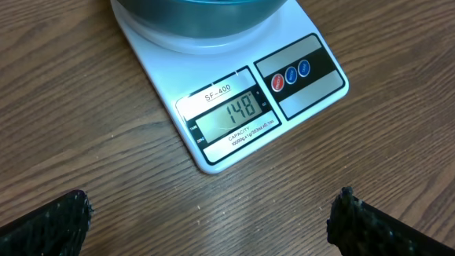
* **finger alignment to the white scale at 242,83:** Right: 2 cm and up: 0 cm.
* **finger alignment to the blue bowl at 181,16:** Left: 2 cm and up: 6 cm.
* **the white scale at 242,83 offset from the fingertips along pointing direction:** 13 cm.
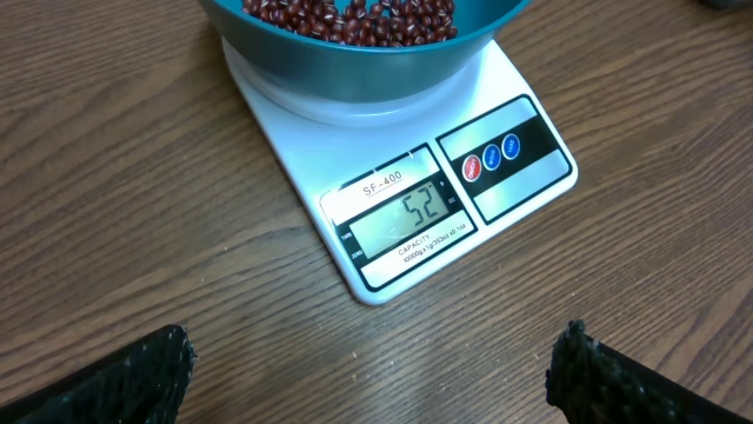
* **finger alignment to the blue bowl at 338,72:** Left: 1 cm and up: 6 cm.
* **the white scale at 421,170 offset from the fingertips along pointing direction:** 12 cm.
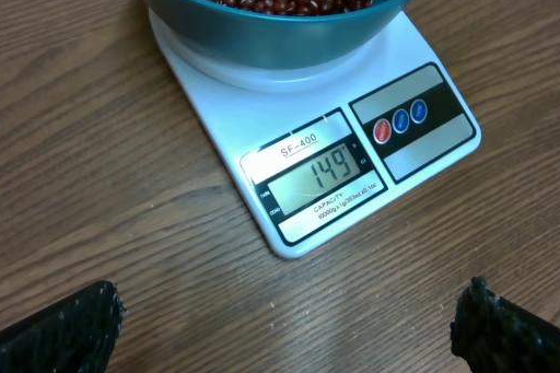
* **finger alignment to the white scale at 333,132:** Right: 2 cm and up: 0 cm.
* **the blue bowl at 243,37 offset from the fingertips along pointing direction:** 8 cm.
